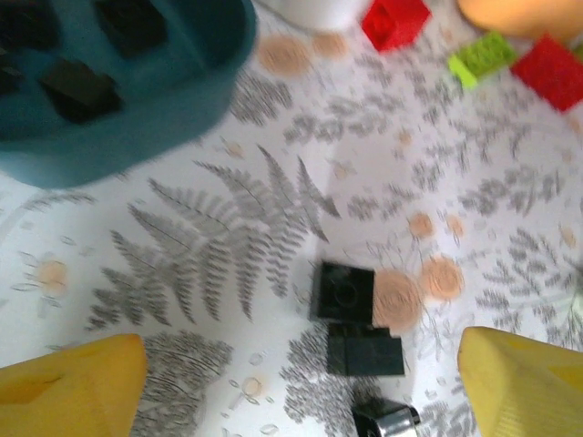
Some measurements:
**Question:** Find the difference in distance from the camera, the point at x=352, y=94 versus the bench at x=228, y=228. Report lengths in mm. A rough figure will do. Don't use digits.
**Answer:** fifty-seven millimetres

**Question:** Please estimate how far the point at x=322, y=291 lies from the bench at x=228, y=228. Report lengths in mm. A rough figure will do. Don't use digits.
**Answer:** sixty-nine millimetres

**Question:** In three-dimensional space, how far apart are the point at x=79, y=315 and the point at x=359, y=281 in mm? A rough figure will do. Don't use digits.
**Answer:** one hundred forty-eight millimetres

**Question:** Which object lies further away from the lens, the point at x=79, y=315 or the point at x=418, y=177?
**Answer:** the point at x=418, y=177

**Question:** Find the distance between the point at x=359, y=281 and the camera. Report lengths in mm. A rough figure will do. Don't use digits.
**Answer:** one hundred ninety-six millimetres

